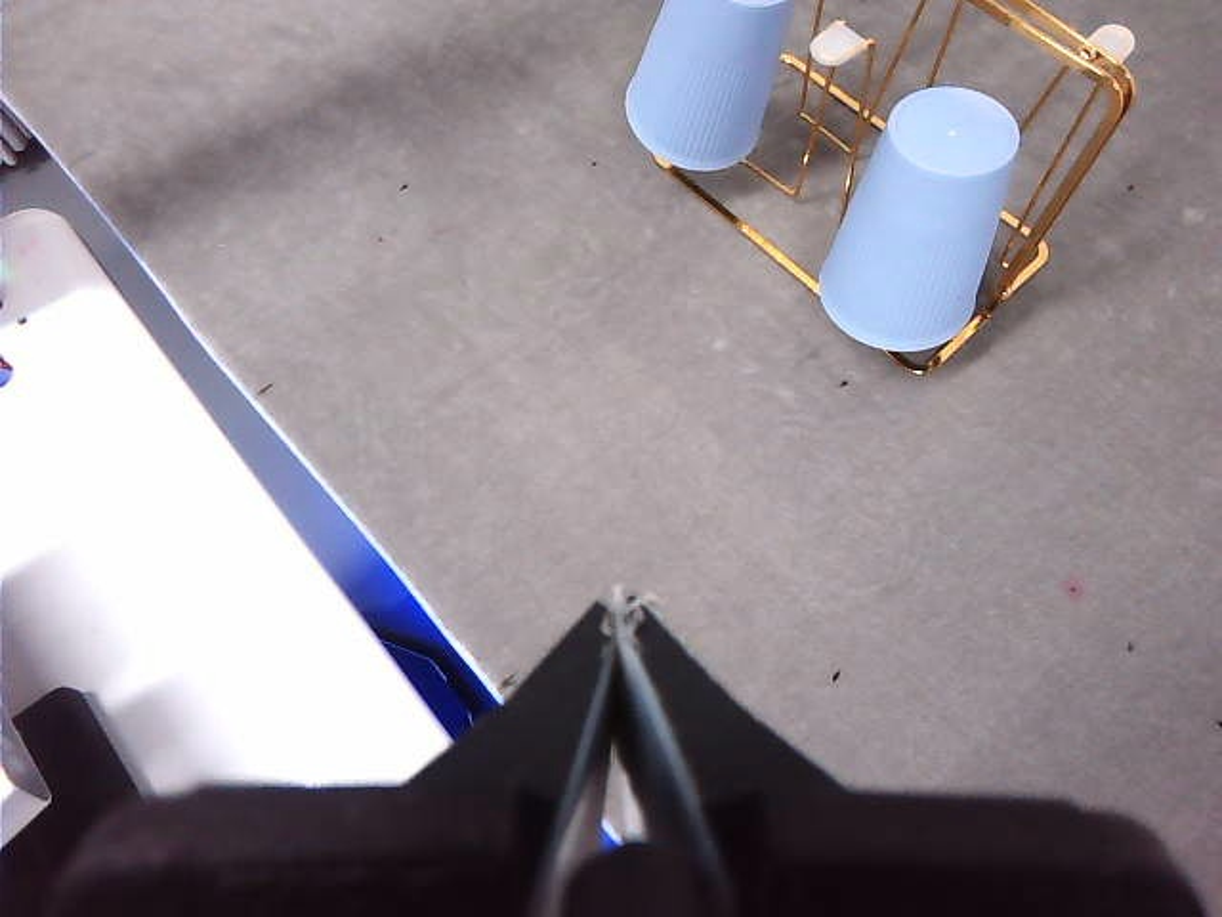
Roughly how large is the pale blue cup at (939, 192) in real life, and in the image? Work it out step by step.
True size ≈ 12.2 cm
Endpoints: (874, 345), (981, 94)
Size in pixels = √((981 - 874)² + (345 - 94)²) = 273 px
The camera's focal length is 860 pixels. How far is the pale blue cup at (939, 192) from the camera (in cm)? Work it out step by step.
Depth = focal length × true size / size in pixels = 860 × 12.2 / 273 = 38.4 cm
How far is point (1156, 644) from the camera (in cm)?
43.1
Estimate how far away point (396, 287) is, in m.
0.513
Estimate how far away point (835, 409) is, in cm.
48.3
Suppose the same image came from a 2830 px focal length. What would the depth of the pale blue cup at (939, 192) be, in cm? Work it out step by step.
Depth = focal length × true size / size in pixels = 2830 × 12.2 / 273 = 126.5 cm
